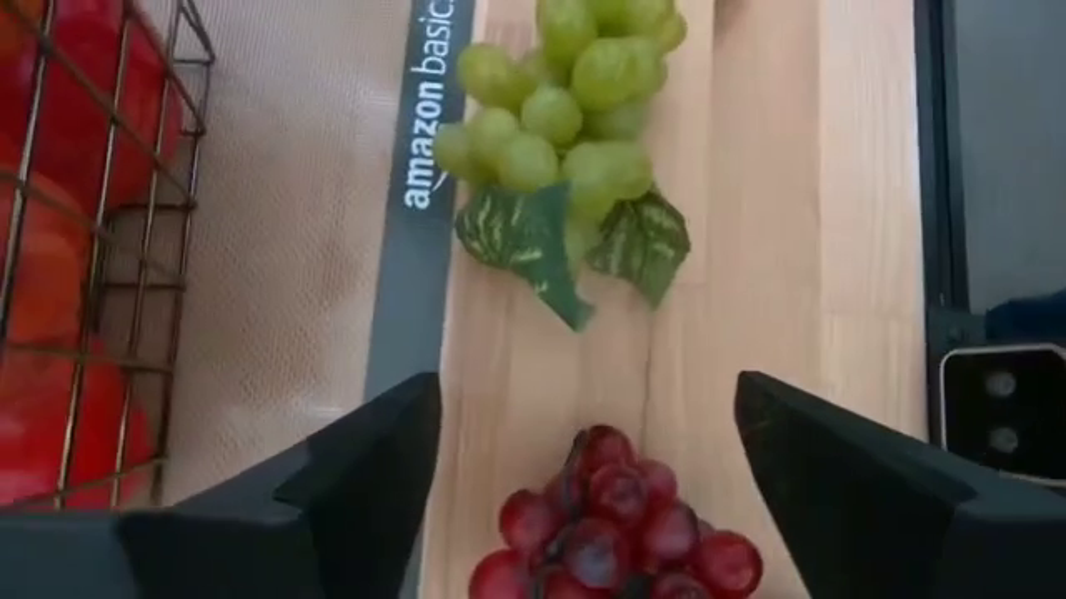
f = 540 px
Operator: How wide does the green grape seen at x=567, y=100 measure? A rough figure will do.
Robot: The green grape seen at x=567, y=100 is roughly 2 centimeters across.
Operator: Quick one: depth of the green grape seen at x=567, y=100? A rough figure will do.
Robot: The camera sees the green grape seen at x=567, y=100 at a depth of 16 centimeters.
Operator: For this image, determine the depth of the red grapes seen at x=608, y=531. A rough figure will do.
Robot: The z-distance from the camera to the red grapes seen at x=608, y=531 is 15 centimeters.
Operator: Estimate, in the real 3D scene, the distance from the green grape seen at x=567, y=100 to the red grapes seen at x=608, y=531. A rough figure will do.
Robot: As the crow flies, the green grape seen at x=567, y=100 to the red grapes seen at x=608, y=531 is 12 centimeters.
